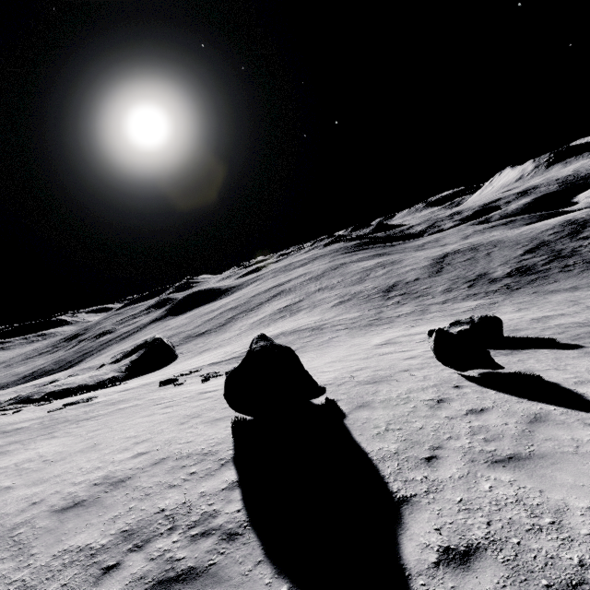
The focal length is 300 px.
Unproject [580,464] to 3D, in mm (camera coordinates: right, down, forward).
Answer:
(4787, 2838, 4949)

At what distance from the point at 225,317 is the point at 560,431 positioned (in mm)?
77394

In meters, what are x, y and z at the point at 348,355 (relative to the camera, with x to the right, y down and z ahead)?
(3.30, 3.70, 18.06)

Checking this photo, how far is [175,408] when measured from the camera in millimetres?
12641

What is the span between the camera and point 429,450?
6078mm

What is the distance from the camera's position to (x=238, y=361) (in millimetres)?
25344

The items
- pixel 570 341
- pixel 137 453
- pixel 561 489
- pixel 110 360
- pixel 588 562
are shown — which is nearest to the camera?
pixel 588 562

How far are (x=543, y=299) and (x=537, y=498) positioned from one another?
2776cm

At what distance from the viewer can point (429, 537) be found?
4.16 metres

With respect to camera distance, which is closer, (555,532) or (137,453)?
(555,532)

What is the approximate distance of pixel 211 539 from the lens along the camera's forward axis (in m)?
4.93

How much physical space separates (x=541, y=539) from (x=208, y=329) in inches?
2859

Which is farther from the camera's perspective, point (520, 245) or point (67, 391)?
point (520, 245)

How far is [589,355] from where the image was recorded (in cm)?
1068

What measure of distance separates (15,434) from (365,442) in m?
17.6

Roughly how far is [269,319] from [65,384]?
31.1 meters

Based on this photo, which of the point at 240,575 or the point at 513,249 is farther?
the point at 513,249

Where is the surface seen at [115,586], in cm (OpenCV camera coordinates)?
(-270, 439, 444)

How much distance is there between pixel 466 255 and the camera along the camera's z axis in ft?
161

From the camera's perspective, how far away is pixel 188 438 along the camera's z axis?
8.98m

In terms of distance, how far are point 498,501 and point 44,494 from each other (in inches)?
397

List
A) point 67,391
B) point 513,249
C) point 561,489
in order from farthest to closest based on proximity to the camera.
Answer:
point 513,249
point 67,391
point 561,489

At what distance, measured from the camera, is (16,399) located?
36.9 metres
